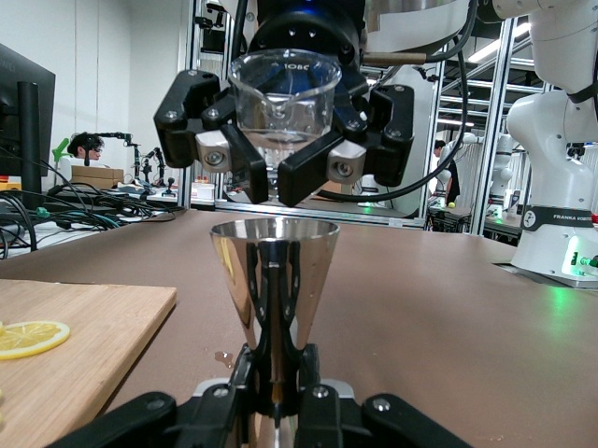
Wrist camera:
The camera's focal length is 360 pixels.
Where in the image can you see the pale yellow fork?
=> no pale yellow fork in this image
In this picture, how far from the camera is the spot at column 268, row 129?
=> 7.5 inches
Find the depth of the jigger.
=> 4.5 inches
